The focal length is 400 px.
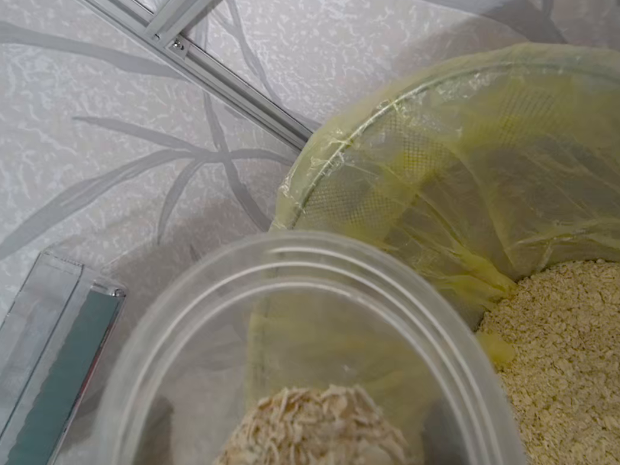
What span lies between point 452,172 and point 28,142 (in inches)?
18.25

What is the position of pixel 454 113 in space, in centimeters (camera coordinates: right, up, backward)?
(9.1, 7.2, -25.1)

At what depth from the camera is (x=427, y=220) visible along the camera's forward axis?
13.56 inches

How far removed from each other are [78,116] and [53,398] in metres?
0.300

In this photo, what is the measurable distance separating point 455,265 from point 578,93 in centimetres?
21.1

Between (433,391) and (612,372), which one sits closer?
(433,391)

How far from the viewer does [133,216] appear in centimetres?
52.6

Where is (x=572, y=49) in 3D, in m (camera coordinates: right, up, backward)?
(0.124, 0.081, -0.185)

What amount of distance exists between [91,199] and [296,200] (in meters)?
0.328

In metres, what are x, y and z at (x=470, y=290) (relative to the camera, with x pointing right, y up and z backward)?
(0.158, -0.051, -0.412)

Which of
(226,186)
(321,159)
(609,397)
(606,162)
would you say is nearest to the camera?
(606,162)

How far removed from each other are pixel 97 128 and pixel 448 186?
0.432 m

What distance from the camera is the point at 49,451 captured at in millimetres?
380

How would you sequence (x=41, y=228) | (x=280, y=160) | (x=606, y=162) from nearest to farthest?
1. (x=606, y=162)
2. (x=41, y=228)
3. (x=280, y=160)

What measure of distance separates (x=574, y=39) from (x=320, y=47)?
0.271m

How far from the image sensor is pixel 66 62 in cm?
46.7

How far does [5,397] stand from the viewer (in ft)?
1.453

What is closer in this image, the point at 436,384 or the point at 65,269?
the point at 436,384

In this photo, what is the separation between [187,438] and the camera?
95mm

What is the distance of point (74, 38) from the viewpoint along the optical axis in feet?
1.546

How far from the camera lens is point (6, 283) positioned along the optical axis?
439 mm

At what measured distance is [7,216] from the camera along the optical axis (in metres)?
0.437

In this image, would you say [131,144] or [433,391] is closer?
[433,391]
